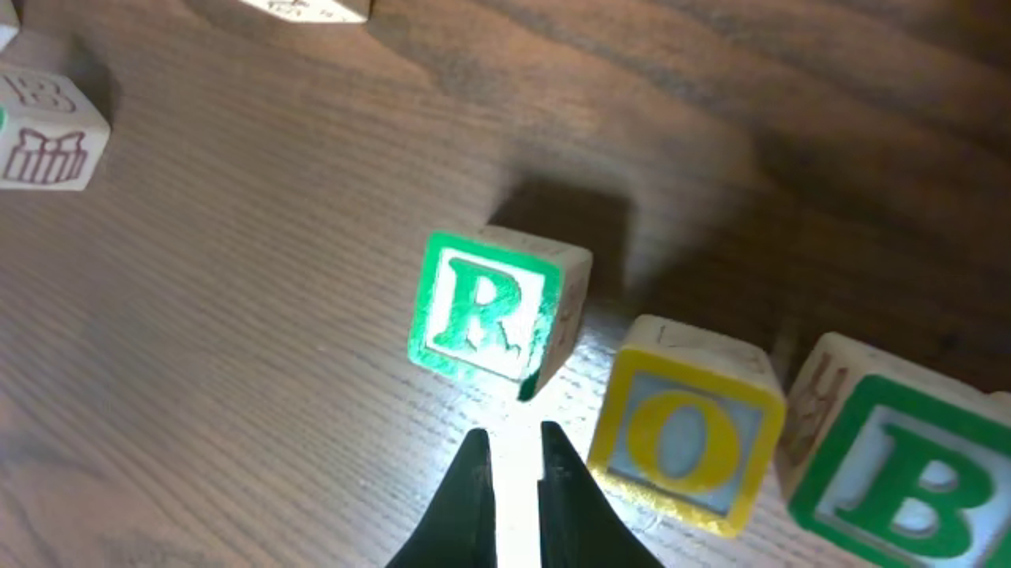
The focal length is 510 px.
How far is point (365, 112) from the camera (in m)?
0.143
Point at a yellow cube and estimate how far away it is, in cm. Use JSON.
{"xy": [689, 425], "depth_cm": 9.2}
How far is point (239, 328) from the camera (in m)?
0.171
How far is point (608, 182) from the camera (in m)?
0.121
